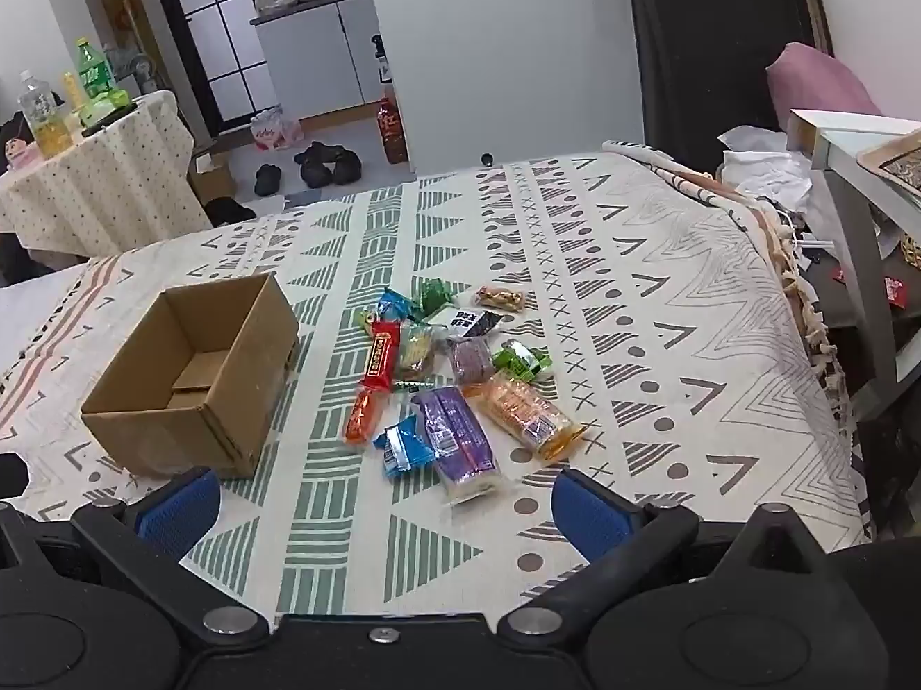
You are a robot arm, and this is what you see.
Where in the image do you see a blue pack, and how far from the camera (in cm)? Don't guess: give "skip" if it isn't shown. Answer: <405, 445>, 41 centimeters
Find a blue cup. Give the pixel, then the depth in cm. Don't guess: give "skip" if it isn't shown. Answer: skip
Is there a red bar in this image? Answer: yep
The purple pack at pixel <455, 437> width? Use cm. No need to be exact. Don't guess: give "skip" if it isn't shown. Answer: 4 centimeters
